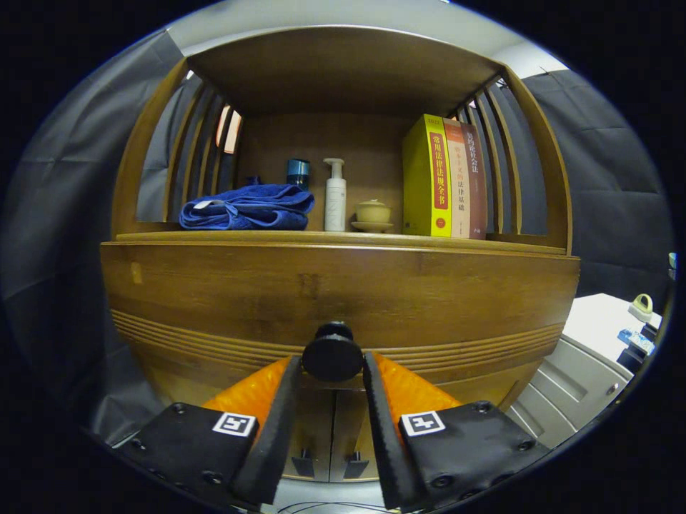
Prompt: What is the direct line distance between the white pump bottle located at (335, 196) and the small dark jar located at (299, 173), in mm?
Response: Approx. 105 millimetres.

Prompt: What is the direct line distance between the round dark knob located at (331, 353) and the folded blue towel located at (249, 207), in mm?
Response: Approx. 235 millimetres.

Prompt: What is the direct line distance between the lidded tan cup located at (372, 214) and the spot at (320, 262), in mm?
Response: Approx. 346 millimetres.

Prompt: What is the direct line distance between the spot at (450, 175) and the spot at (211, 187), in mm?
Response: Approx. 494 millimetres.

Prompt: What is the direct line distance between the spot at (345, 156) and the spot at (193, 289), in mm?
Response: Approx. 554 millimetres.

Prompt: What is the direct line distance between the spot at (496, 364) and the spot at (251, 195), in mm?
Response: Approx. 397 millimetres.

